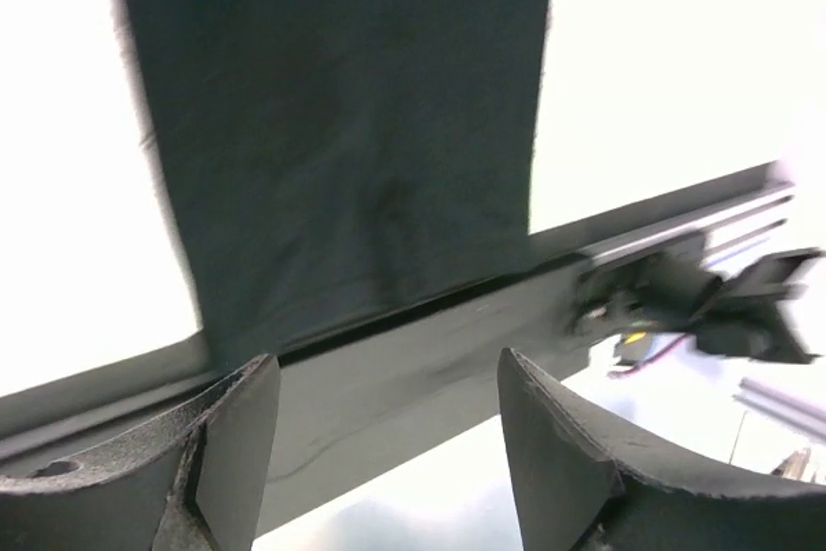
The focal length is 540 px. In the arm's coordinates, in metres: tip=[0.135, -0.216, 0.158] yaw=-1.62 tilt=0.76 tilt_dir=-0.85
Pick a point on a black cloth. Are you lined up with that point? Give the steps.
Black cloth: at (343, 111)
Where the gripper would land, going straight down: (215, 246)
Gap right in the picture: about 0.072 m
Gap up in the picture: about 0.061 m
Picture right, in the arm's axes = (cos(yaw), sin(yaw)) = (cos(-1.62), sin(-1.62)) = (-0.049, -0.999)
Picture up, in the arm's axes = (-sin(yaw), cos(yaw)) = (0.999, -0.049)
Move = gap right * picture right + gap up * picture up = 0.072 * (-0.049, -0.999) + 0.061 * (0.999, -0.049) = (0.057, -0.075) m
Goal = tip + move = (0.135, -0.216) + (0.057, -0.075) = (0.192, -0.291) m
Distance to move = sqrt(0.057^2 + (-0.075)^2) = 0.094 m
Lined up (within 0.02 m)? 0.094 >= 0.02, so no
